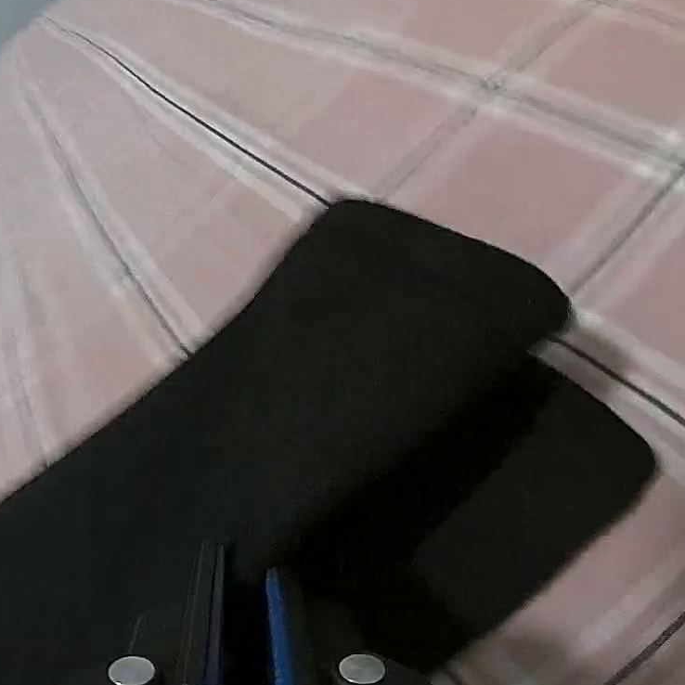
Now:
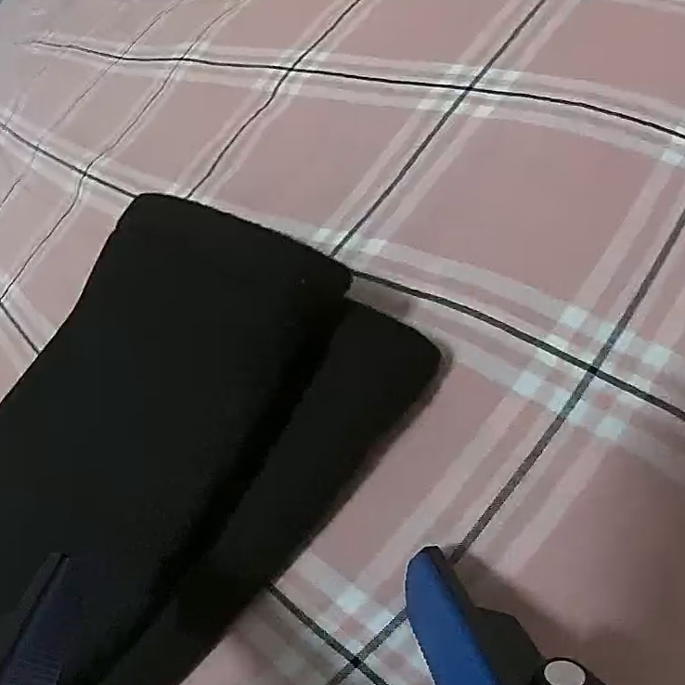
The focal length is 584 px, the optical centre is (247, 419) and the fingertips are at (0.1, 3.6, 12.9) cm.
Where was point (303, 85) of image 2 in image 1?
[507, 111]
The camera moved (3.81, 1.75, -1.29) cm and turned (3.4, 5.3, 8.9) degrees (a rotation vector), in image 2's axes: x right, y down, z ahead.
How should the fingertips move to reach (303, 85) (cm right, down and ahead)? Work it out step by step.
Same point in image 1: (507, 111)
Lens distortion: too large to triangulate
Depth by eye ≈ 20.2 cm
Right of the camera ≈ 2.2 cm
Down from the camera ≈ -13.2 cm
From the fingertips = (right, down, depth) − fingertips = (2.2, -13.2, 20.2) − (0.1, 3.6, 12.9) = (2.1, -16.8, 7.3) cm
Is that point where the fingertips would close? no
